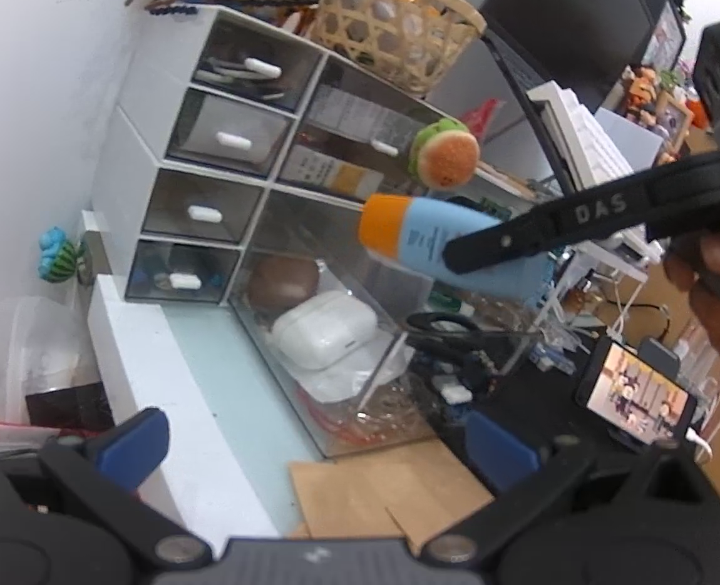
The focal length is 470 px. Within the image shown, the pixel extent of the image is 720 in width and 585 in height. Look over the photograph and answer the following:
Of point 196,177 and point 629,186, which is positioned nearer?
point 629,186

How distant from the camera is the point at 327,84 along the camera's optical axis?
0.904 feet

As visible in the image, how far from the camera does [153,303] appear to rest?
11.13 inches

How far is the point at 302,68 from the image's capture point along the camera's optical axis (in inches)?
10.06

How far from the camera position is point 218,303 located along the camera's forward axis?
0.318 meters

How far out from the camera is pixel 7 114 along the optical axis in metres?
0.276

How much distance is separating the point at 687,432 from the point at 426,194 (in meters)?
0.411

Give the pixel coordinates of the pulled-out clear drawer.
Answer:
[352,361]

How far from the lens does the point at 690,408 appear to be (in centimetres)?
42.0

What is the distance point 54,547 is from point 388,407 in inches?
8.80

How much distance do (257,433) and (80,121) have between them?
30.1 cm

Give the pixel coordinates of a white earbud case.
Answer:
(324, 330)

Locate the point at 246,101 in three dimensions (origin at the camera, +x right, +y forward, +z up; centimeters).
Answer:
(-6.4, 24.5, 11.1)

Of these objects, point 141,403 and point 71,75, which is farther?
point 71,75

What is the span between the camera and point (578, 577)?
4.9cm

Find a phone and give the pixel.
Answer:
(637, 402)

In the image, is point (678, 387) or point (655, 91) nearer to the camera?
point (678, 387)

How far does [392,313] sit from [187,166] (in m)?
0.173

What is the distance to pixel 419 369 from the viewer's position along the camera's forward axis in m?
0.269

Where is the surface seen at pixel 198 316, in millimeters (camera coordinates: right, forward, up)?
(-108, 299, -16)
